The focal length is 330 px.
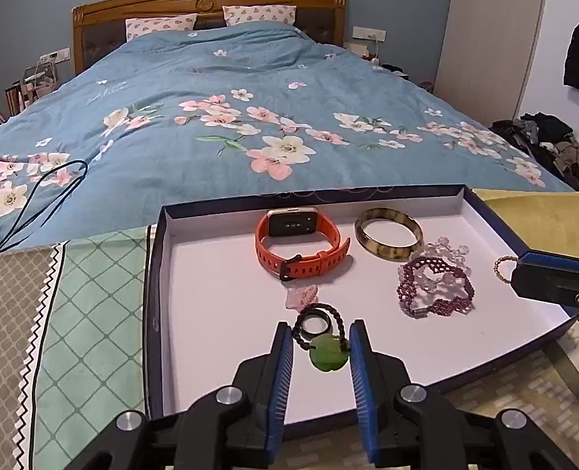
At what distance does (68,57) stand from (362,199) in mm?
2409

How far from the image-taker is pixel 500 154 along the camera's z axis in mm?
734

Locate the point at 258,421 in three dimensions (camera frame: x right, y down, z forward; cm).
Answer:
(-0.9, 4.6, 7.4)

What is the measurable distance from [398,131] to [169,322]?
0.754 metres

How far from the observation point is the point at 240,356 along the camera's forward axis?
0.193 meters

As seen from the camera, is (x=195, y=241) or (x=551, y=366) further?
(x=195, y=241)

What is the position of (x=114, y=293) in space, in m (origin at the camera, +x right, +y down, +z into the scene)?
(-0.133, 0.042, 0.225)

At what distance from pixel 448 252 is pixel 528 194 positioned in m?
0.219

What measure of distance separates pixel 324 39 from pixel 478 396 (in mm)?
2248

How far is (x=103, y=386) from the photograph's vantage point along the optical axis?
0.166 m

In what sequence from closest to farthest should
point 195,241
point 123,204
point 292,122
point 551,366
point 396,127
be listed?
point 551,366, point 195,241, point 123,204, point 292,122, point 396,127

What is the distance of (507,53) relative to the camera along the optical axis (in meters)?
1.556

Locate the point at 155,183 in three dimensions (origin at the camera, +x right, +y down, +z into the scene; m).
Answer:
(-0.192, -0.074, 0.446)

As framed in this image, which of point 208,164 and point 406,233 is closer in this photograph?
point 406,233

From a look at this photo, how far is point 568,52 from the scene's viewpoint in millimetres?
1050

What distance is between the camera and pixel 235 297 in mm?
229

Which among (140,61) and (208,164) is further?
(140,61)

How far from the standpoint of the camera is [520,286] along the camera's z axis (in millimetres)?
141

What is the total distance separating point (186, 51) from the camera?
1.422 meters

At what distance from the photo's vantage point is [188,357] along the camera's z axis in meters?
0.190

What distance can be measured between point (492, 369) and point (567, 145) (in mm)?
1714

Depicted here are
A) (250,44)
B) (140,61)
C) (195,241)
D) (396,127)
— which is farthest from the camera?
(250,44)

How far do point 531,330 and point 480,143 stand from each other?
72.8 cm
